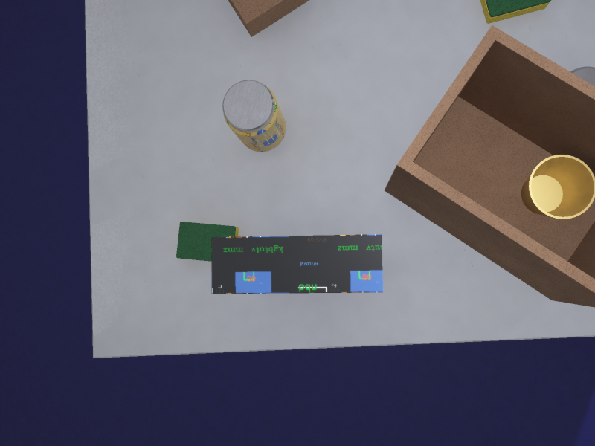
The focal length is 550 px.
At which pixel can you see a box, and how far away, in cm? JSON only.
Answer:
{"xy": [297, 264], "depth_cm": 57.5}

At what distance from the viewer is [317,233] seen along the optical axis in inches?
34.35

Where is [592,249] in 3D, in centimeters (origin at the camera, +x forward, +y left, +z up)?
(77.4, -41.2, -3.7)

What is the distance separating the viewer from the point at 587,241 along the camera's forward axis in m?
0.81

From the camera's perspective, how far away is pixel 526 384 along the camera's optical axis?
163.5 centimetres

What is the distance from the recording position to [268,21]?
892 mm

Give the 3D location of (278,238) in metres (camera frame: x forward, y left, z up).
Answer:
(0.579, 0.020, -0.016)

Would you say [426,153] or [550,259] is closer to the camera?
[550,259]

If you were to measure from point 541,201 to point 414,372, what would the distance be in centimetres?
95.8

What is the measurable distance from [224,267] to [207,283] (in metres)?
0.31

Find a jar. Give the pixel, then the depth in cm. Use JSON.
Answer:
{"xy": [254, 115], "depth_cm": 75.9}

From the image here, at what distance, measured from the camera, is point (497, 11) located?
0.85 m

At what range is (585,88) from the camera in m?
0.64

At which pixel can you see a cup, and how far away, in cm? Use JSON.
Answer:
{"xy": [559, 187], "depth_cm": 83.9}

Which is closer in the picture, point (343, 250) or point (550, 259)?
point (343, 250)

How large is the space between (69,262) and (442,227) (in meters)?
1.35

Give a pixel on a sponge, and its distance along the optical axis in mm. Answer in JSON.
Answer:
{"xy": [200, 239], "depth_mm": 856}

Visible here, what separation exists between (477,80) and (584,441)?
131.3cm

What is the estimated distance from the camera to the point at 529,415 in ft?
5.34

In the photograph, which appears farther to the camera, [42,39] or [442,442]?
[42,39]

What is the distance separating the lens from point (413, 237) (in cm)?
85.9
